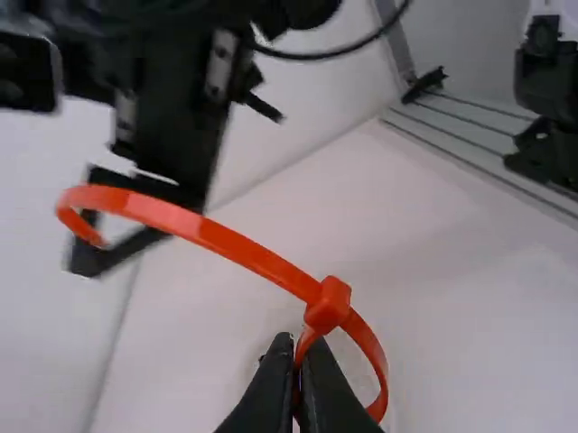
### Compute the left/right, up/down and forward/back components of the move to the long strap at pixel (227, 248), in the hand frame.
14 mm left, then 37 mm up, then 9 mm back

